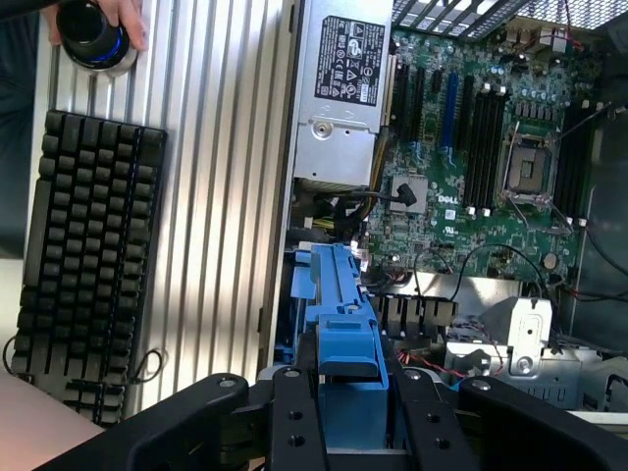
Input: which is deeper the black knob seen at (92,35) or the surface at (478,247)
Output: surface at (478,247)
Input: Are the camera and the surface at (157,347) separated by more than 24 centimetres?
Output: Yes.
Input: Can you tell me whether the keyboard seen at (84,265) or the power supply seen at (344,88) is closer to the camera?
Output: power supply
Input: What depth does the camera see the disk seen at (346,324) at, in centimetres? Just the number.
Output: 12.7
